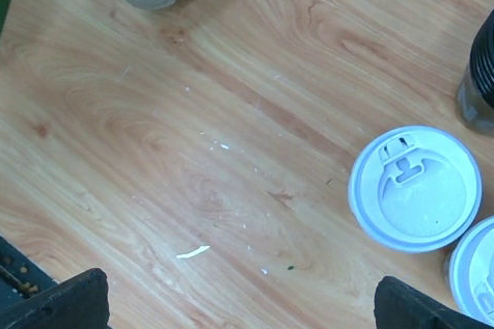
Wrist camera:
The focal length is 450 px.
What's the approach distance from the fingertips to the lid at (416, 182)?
13.9 centimeters.
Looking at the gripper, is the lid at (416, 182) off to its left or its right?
Right.
